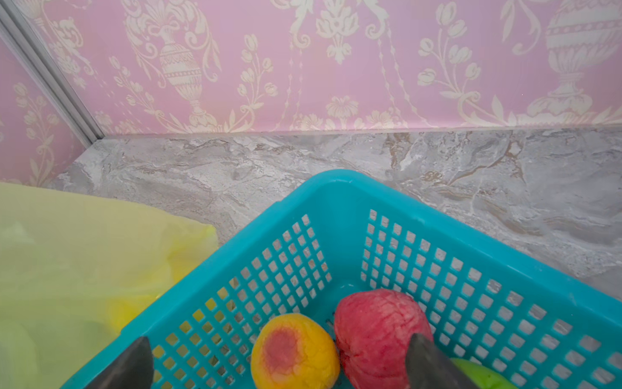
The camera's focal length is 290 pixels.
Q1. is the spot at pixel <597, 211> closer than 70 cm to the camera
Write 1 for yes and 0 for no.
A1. 1

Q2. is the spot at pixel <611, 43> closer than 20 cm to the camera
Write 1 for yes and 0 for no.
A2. 0

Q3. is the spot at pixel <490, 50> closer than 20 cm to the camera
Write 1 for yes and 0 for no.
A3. 0

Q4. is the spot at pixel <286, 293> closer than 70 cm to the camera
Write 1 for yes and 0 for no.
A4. 1

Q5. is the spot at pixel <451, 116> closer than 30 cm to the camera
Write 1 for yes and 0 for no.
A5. 0

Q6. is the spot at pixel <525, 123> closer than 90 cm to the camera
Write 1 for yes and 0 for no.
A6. 1

